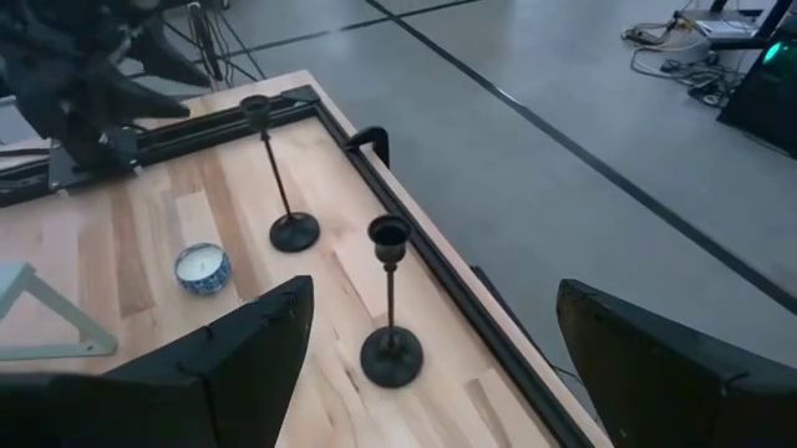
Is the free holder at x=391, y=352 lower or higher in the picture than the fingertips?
In the picture, the free holder at x=391, y=352 appears lower than the fingertips.
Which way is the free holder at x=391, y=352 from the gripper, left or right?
I'd say left.
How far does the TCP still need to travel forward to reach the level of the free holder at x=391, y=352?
Roughly 25.5 centimeters ahead of the tips.
